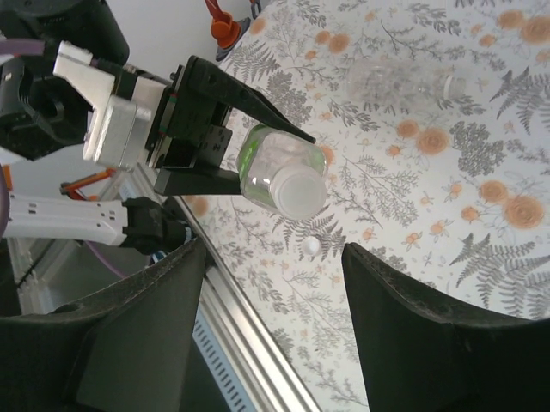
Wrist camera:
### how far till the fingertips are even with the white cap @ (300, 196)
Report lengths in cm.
Roughly 5.2cm ahead of the tips.

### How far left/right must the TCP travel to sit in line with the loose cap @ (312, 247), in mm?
It comes to 56mm to the right.

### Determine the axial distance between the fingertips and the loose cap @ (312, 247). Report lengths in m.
That'd be 0.206m.

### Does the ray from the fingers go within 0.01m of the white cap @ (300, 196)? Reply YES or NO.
NO

